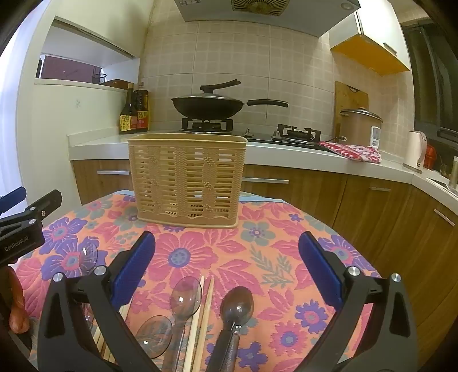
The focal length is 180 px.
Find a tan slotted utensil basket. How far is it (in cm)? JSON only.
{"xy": [186, 178], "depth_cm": 25.6}
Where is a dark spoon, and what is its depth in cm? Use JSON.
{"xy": [237, 305], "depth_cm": 15.1}
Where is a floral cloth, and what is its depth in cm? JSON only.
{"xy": [256, 255], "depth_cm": 23.6}
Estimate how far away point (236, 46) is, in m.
0.812
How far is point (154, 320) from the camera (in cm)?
12.8
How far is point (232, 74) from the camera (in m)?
0.881
